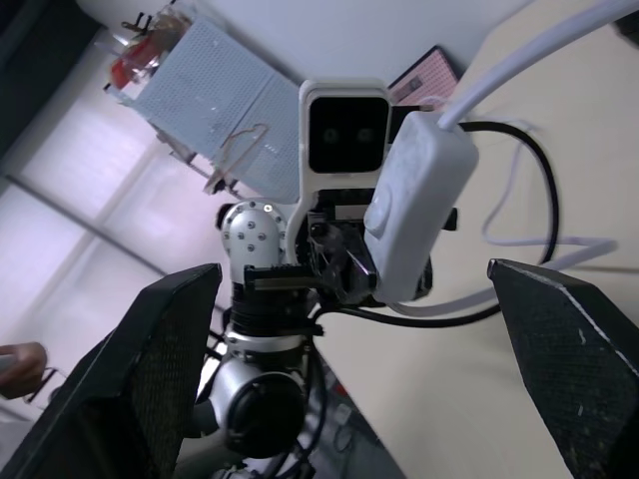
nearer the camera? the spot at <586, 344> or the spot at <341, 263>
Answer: The spot at <586, 344> is in front.
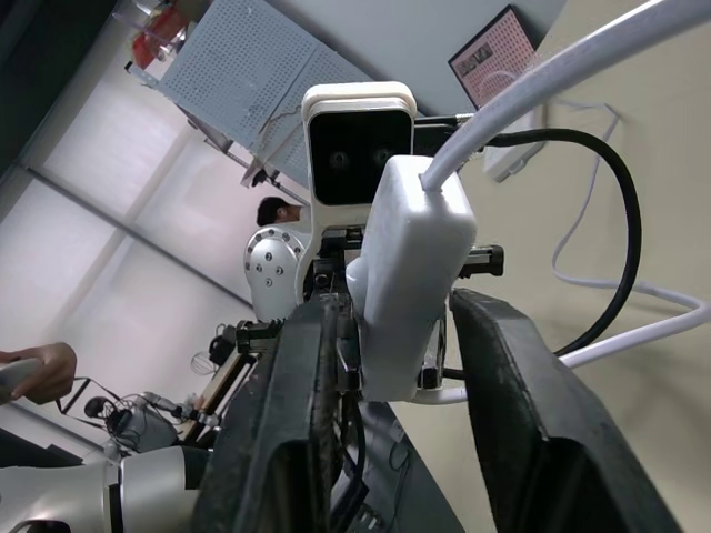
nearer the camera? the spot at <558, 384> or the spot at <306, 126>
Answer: The spot at <558, 384> is in front.
